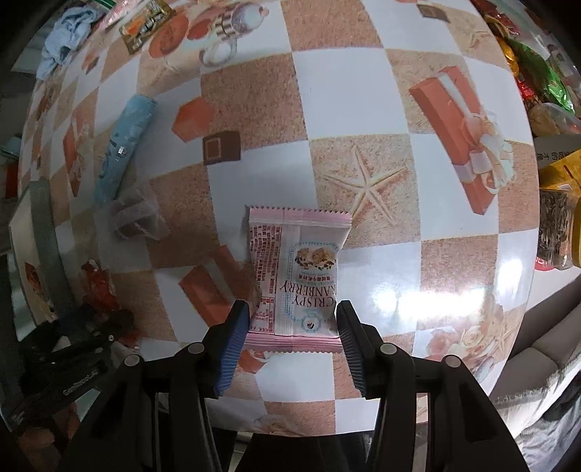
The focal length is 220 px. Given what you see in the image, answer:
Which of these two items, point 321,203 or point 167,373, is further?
point 321,203

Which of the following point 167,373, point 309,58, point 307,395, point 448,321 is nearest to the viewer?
point 167,373

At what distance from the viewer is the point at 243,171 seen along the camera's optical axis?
0.12 meters

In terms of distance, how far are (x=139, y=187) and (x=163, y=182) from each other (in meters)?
0.02

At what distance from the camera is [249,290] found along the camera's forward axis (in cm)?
13.8

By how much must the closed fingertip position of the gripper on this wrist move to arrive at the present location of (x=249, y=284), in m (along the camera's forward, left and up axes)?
(0.007, 0.027, 0.014)

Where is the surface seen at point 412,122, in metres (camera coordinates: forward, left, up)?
(0.103, -0.071, 0.074)

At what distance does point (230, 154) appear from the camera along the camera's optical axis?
119mm

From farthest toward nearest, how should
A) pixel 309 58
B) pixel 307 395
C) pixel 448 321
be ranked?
1. pixel 307 395
2. pixel 448 321
3. pixel 309 58

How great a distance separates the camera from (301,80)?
0.10 metres

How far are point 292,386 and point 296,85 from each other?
0.685ft

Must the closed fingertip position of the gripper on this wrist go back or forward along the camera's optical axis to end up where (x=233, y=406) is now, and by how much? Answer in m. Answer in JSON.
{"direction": "forward", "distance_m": 0.041}

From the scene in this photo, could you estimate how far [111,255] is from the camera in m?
0.15

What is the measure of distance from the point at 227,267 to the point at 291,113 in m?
0.10

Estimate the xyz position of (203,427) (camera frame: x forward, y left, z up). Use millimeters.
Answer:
(42, 23, -47)

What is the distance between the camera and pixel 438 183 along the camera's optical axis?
110 mm

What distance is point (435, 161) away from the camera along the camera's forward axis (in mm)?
107

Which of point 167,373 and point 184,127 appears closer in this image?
point 167,373

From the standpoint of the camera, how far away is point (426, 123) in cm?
10.2

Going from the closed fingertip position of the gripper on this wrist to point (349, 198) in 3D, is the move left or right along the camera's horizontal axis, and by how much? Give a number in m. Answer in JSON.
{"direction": "right", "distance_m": 0.030}

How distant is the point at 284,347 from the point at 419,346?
0.10 metres

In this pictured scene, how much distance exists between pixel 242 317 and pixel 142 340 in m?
0.14

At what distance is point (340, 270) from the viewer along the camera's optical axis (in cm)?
12.9

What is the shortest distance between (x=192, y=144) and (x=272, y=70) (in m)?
0.07

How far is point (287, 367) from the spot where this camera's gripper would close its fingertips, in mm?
56

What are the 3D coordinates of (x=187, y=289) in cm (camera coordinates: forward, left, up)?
(14.3, 7.2, -2.9)

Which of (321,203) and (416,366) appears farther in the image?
(321,203)
